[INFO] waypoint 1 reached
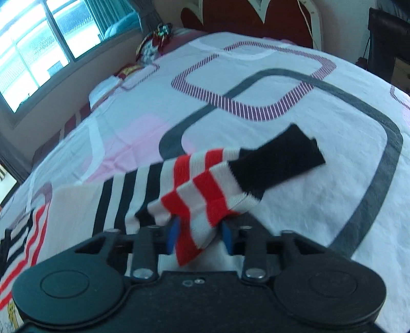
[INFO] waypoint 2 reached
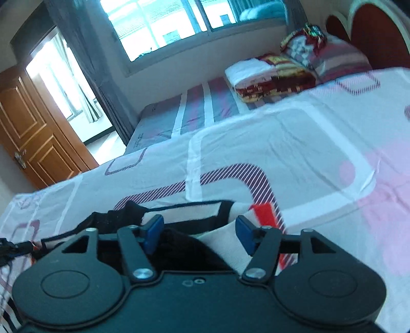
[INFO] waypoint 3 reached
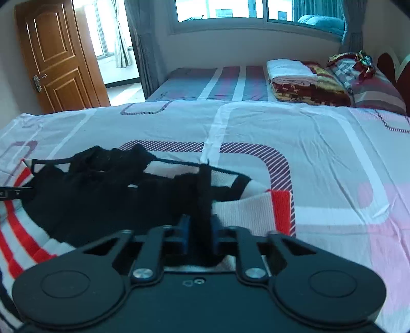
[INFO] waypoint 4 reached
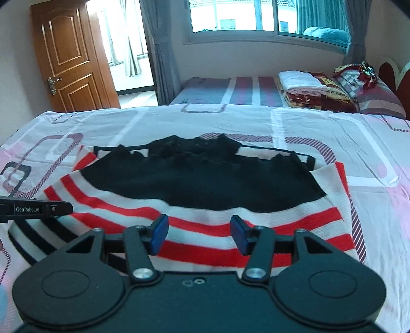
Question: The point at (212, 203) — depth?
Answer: 8.5 inches

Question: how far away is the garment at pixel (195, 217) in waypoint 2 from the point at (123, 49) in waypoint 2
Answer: 72.7 inches

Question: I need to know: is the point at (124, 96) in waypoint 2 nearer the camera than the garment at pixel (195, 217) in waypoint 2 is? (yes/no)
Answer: no

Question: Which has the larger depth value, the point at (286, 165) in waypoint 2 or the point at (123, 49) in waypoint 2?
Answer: the point at (123, 49) in waypoint 2

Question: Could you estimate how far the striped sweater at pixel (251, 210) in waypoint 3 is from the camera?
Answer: 6.7 inches

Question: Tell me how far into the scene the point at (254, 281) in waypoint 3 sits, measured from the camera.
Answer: 2.2 inches

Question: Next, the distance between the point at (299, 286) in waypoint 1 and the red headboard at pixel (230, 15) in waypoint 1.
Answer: 63.7 inches

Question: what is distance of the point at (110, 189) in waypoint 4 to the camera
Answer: 10.0 inches

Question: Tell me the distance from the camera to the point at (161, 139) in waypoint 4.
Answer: 13.5 inches

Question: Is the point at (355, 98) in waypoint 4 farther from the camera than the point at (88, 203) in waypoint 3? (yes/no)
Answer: yes

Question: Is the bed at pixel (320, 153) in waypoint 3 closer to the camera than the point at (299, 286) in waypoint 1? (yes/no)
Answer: no

